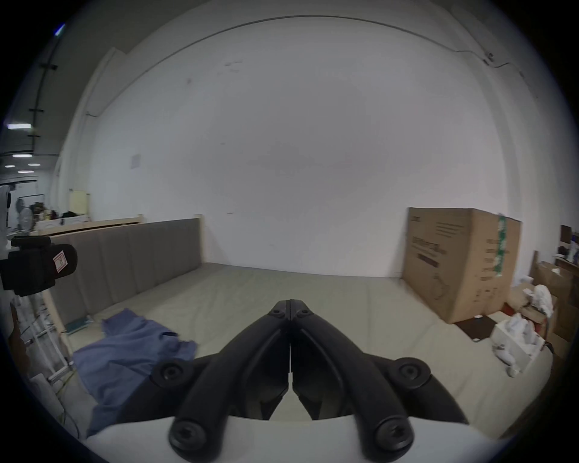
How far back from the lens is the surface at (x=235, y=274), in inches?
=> Somewhere near 41.2in.
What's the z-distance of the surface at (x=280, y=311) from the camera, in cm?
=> Estimated at 9.4cm.
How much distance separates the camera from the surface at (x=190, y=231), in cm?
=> Roughly 109.2cm.
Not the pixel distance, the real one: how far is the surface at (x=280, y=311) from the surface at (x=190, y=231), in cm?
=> Somewhere around 121.8cm.
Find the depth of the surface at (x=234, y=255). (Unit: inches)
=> It's about 48.6in away.
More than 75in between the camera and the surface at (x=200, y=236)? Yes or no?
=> No.
